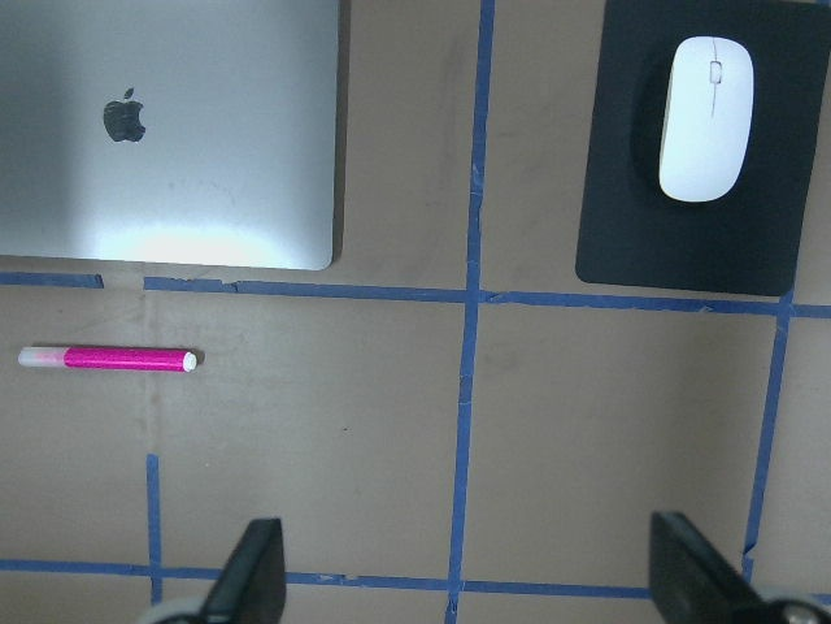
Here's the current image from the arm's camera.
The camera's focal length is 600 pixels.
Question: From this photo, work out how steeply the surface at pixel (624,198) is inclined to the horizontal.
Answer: 1°.

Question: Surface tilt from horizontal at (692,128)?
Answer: 3°.

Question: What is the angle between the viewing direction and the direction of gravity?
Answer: 9°.

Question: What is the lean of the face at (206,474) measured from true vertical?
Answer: 90°.

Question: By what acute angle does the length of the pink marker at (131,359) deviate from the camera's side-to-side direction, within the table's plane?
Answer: 0°.

